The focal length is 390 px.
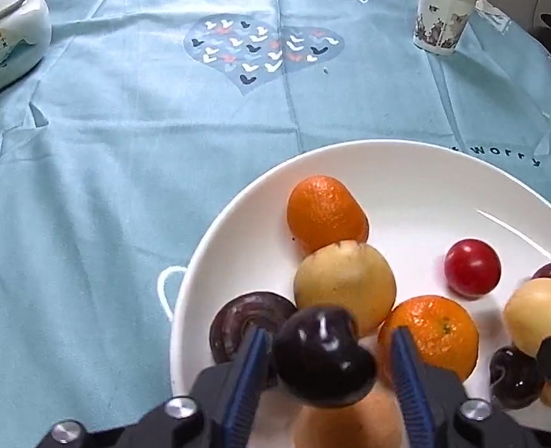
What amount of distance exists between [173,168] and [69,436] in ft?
0.67

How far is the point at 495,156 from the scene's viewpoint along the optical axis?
0.29 metres

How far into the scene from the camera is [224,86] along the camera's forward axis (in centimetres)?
31.9

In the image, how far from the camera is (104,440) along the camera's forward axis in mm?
74

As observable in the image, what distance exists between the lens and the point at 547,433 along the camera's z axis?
62 mm

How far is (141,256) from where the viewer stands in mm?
209

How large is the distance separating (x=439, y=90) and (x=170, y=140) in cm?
25.4

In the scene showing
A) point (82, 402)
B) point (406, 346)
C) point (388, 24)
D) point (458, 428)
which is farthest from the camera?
point (388, 24)

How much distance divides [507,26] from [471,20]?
0.256 feet

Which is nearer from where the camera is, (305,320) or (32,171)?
(305,320)

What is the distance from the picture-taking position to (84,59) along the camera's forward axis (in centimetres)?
33.8

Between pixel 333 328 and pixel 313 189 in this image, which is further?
pixel 313 189

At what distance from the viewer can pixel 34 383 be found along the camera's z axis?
6.24 inches

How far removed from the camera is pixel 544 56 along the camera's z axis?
42.6 cm

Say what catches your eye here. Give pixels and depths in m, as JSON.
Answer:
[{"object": "dark plum", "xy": [321, 360], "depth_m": 0.107}]

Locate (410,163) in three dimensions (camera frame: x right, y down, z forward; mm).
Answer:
(83, -38, 232)

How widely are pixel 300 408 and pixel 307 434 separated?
27mm

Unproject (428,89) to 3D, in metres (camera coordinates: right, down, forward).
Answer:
(0.145, -0.133, 0.343)
